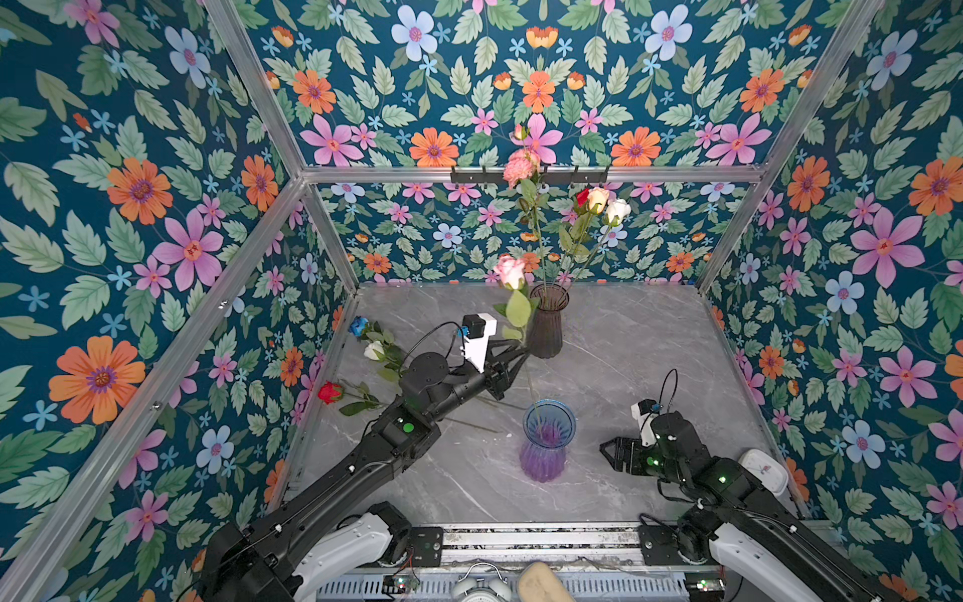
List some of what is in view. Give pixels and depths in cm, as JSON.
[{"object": "blue rose stem", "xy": [359, 327], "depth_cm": 105.7}]
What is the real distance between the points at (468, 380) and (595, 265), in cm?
75.1
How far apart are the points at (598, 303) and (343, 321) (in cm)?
82.7
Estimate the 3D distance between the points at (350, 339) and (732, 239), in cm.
116.9
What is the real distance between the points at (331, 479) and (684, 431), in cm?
53.7
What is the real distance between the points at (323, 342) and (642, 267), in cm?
102.9
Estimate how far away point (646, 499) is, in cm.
81.3
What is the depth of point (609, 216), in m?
0.799
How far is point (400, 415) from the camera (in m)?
0.559
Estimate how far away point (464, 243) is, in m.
1.133
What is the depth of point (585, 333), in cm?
110.5
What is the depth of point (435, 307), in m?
1.161
